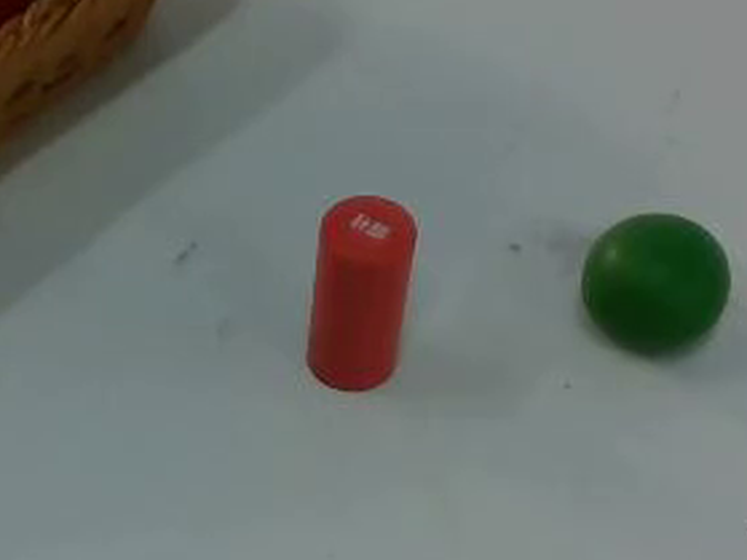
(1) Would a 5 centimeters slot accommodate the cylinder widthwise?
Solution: Yes.
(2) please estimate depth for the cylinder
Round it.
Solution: 47 centimeters.
